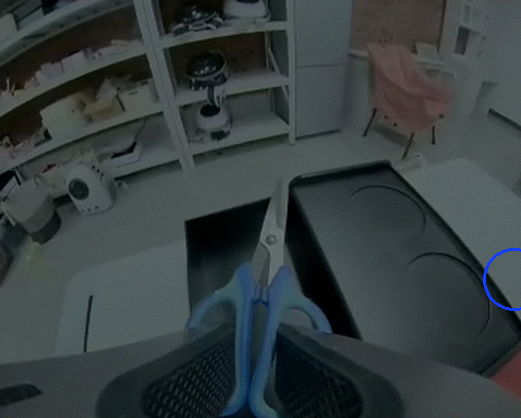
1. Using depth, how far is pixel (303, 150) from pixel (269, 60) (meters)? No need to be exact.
My estimate is 1.0 meters.
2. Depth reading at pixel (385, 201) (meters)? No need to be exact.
0.2 meters or so.
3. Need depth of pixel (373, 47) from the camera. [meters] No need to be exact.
Around 1.7 meters.
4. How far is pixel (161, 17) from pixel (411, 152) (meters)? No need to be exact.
Around 2.5 meters.
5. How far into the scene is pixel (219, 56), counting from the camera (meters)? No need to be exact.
Its depth is about 1.7 meters.
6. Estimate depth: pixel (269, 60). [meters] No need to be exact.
Looks like 2.1 meters.
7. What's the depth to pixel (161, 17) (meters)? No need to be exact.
1.4 meters or so.
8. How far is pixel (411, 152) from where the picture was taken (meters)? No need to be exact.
2.0 meters.
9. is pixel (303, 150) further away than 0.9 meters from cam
Yes
